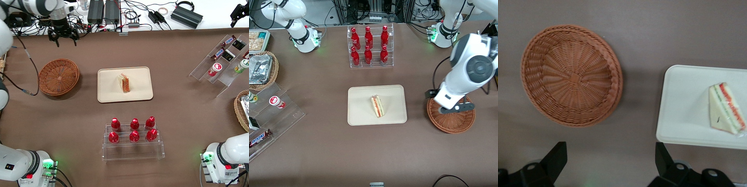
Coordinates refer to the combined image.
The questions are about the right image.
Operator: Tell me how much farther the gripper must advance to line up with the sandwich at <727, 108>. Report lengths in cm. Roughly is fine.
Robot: 25 centimeters
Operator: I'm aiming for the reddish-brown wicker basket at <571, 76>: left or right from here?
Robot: left
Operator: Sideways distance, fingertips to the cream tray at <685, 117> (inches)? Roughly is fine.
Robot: right: 9 inches
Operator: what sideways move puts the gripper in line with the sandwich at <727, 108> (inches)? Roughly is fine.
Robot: right: 12 inches
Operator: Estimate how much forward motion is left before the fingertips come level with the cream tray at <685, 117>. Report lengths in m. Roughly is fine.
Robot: 0.32 meters
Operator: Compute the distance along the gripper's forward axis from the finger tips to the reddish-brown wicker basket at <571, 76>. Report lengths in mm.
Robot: 312 millimeters
